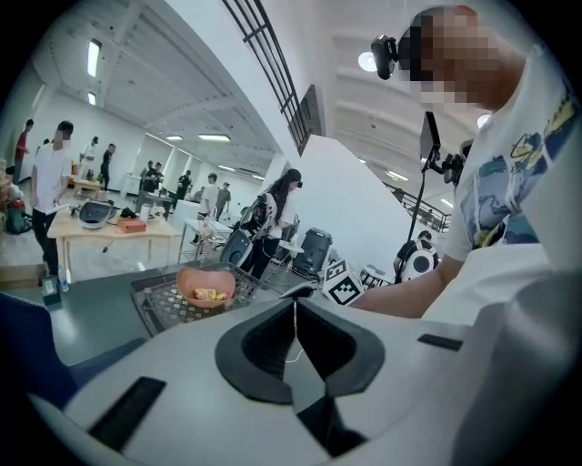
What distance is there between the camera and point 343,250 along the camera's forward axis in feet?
10.78

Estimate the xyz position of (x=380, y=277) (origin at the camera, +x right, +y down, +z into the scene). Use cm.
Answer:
(175.9, 93.1, 241.7)

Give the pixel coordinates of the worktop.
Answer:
[95, 314]

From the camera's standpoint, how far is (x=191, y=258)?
6.599 feet

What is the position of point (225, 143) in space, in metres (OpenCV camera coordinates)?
(-2.111, -2.762, 3.649)

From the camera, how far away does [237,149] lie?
154.61 inches

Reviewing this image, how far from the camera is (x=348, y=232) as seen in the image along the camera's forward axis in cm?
329.1

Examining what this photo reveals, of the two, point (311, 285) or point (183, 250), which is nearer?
point (311, 285)

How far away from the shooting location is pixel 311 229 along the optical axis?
301.5 centimetres

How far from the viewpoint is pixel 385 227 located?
310.5 centimetres

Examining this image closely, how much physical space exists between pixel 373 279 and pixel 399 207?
205.6cm

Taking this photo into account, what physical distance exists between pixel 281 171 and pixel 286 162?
45.6 cm

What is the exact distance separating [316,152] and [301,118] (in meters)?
1.04

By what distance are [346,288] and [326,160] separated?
12.984ft

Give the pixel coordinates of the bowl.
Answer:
(205, 287)

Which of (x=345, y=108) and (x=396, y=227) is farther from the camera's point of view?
(x=345, y=108)

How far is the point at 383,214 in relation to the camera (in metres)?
3.13

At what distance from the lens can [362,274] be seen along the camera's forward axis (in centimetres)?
279.5

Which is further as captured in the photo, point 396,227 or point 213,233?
point 396,227
